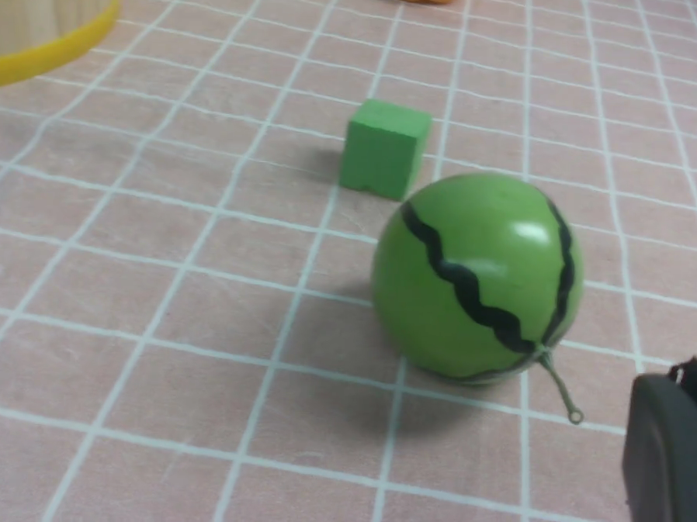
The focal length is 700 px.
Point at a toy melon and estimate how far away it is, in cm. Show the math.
Location: (476, 264)
Edge pixels: (476, 384), (478, 173)
Size in the image = √((478 − 476)² + (384 − 173)²) = 211 px
True size ≈ 7.3 cm
Distance = focal length × true size ÷ size in the image = 700 × 7.3 ÷ 211 = 24.2 cm
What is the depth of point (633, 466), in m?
0.104
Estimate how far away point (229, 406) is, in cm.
24.9
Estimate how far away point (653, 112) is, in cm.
46.8
